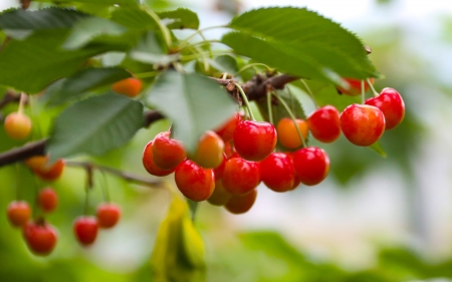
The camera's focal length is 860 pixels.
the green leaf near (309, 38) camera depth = 364 mm.
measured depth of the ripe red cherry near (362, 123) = 391 mm.
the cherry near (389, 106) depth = 412 mm.
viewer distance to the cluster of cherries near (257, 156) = 375 mm.
